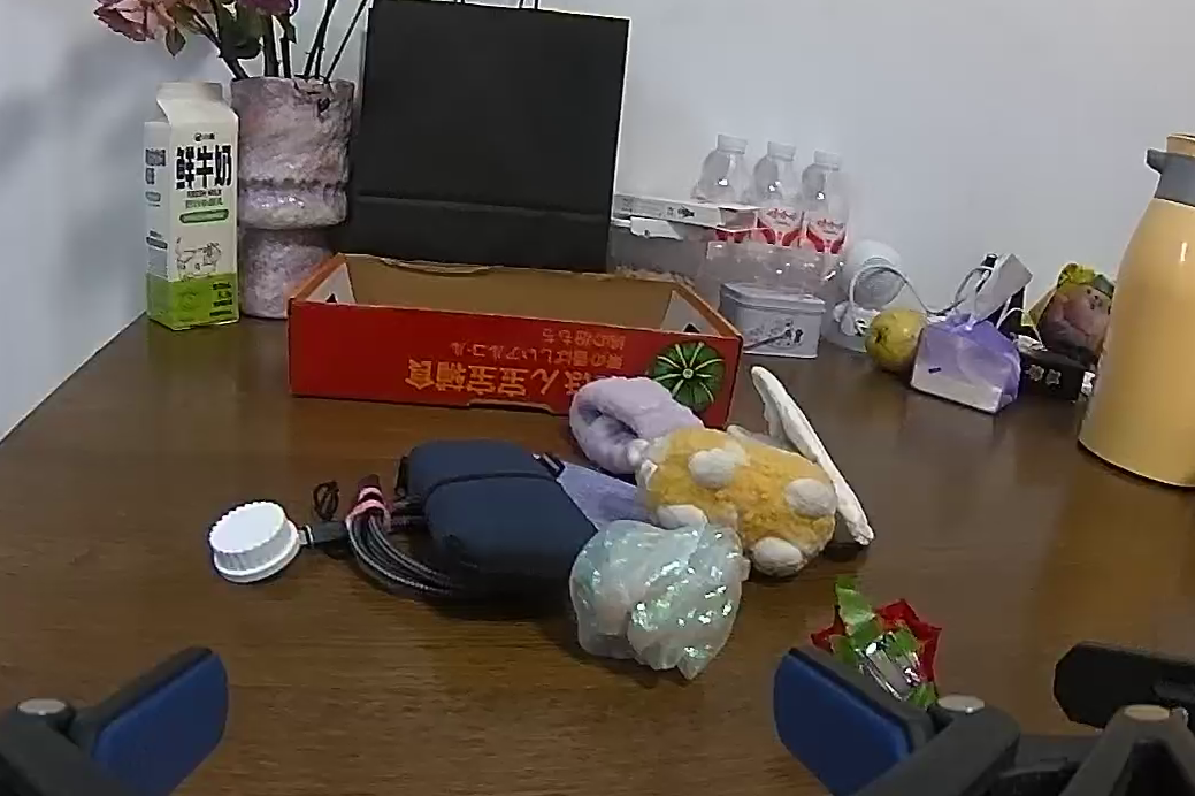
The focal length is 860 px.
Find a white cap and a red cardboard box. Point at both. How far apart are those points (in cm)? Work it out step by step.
White cap: pixel (251, 542), depth ≈ 36.4 cm
Red cardboard box: pixel (507, 356), depth ≈ 59.6 cm
Offset in the image plane ≈ 15.4 cm
Depth offset = 59.6 − 36.4 = 23.2 cm
Straight-line distance = √(offset in the image plane² + depth offset²) = √(15.4² + 23.2²) = 27.8 cm
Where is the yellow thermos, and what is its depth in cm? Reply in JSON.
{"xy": [1180, 321], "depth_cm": 56.3}
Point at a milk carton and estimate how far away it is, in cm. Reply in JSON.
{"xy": [191, 212], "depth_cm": 73.3}
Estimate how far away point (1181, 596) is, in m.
0.413
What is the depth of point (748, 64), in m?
0.881
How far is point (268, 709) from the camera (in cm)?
29.3
